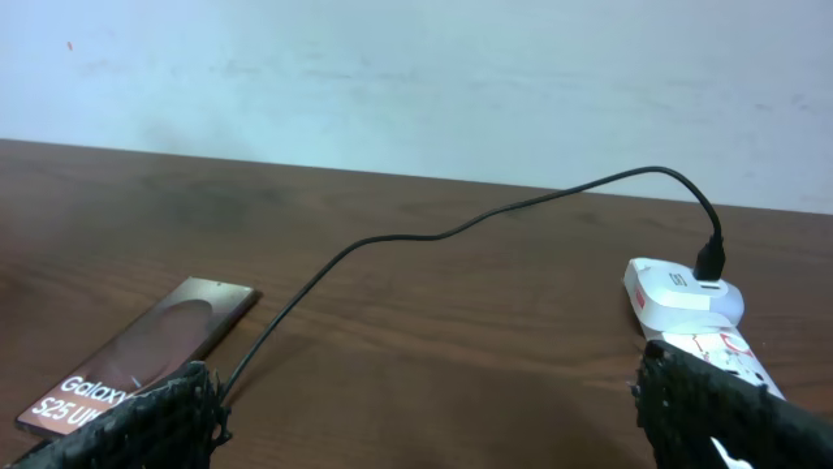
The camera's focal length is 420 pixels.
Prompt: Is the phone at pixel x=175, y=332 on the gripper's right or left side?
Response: Left.

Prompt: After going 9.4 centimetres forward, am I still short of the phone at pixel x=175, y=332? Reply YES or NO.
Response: YES.

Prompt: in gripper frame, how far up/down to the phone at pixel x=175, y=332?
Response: Down by 13.4 centimetres.

